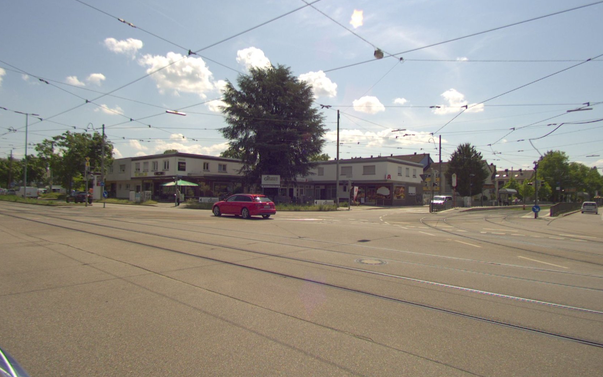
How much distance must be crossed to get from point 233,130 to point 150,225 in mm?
30660

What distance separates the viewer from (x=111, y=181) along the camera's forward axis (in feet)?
211

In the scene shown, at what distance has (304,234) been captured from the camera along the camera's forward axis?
13716mm

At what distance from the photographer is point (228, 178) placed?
5259 cm

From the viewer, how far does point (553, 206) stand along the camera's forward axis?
33.6 m

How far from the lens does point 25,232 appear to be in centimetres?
1289

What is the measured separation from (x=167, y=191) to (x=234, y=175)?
11.0 metres

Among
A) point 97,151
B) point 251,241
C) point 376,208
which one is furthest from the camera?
point 97,151

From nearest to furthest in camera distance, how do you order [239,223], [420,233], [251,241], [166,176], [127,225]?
[251,241] → [420,233] → [127,225] → [239,223] → [166,176]

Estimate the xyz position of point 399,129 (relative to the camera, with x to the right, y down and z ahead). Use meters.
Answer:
(10.42, -6.12, 38.59)

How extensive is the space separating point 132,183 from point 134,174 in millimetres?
5375

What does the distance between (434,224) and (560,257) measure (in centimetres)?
1124

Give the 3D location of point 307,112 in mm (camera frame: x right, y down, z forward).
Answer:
(825, -9487, 46301)

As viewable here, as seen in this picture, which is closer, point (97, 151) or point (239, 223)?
point (239, 223)

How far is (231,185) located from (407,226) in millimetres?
39401

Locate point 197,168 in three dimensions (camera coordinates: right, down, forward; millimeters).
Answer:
(-15725, -2941, 53963)

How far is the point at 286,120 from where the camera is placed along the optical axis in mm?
45724

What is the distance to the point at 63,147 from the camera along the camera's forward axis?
59196mm

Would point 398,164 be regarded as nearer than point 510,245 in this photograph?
No

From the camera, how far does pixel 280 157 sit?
48.4 metres

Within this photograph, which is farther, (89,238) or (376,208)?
(376,208)

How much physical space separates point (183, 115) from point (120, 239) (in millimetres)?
18632

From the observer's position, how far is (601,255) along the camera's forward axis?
10121mm
